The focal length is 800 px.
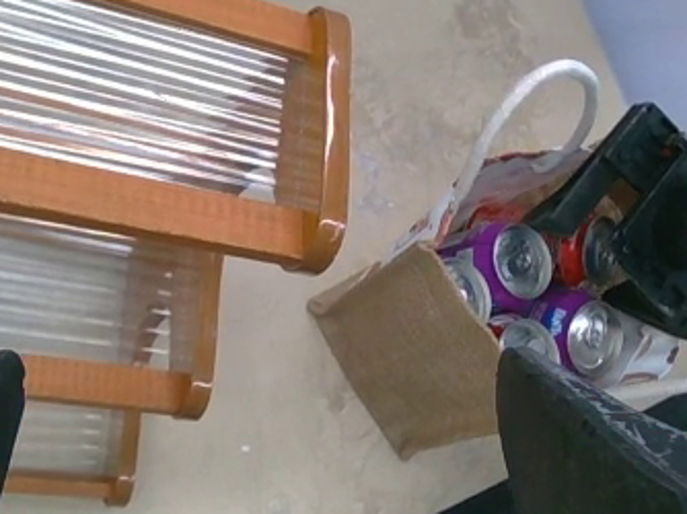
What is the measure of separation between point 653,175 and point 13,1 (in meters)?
0.41

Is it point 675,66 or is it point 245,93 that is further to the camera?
point 675,66

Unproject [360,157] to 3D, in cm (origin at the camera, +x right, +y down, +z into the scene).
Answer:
(1.4, -8.5, 67.8)

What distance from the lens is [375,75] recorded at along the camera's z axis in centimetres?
71.0

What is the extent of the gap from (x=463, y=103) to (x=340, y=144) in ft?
1.59

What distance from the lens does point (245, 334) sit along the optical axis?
1.921ft

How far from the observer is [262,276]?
1.983 feet

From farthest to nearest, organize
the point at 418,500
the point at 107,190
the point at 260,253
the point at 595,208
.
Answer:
the point at 418,500, the point at 595,208, the point at 260,253, the point at 107,190

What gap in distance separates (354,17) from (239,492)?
0.42 metres

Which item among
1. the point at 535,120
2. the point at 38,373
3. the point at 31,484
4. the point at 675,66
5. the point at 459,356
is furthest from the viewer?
the point at 675,66

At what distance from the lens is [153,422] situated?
536 millimetres

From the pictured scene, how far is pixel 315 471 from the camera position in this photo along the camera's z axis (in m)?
0.58

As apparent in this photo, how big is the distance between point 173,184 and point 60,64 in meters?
0.06

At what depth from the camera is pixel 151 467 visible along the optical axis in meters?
0.53

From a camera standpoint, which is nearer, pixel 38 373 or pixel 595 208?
pixel 38 373

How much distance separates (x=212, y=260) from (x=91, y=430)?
18.4 centimetres

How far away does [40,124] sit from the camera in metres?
0.27

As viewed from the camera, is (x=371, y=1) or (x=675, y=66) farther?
(x=675, y=66)

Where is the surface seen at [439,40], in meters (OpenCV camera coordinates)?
(0.090, -0.206, 0.759)

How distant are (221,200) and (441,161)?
0.46 meters

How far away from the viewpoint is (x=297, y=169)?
29.6 cm

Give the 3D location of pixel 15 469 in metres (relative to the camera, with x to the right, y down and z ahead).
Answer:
(-0.199, 0.129, 0.477)

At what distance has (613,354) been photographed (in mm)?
592
